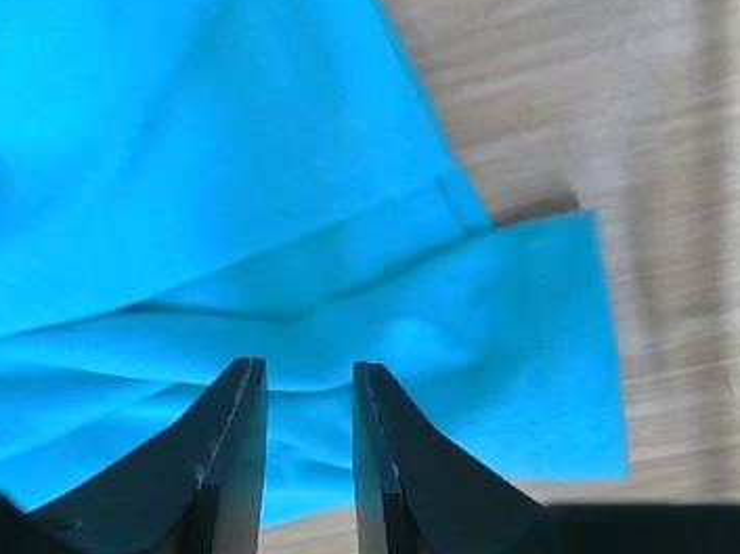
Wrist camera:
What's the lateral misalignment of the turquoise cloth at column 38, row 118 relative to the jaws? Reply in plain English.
About 6.1 cm left, I think.
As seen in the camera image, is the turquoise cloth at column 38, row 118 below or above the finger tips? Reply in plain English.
The turquoise cloth at column 38, row 118 appears above the finger tips in the camera image.
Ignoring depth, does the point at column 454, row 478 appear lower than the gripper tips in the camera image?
Yes.
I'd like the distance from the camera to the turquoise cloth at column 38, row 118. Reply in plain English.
The turquoise cloth at column 38, row 118 sits about 18.5 cm away.
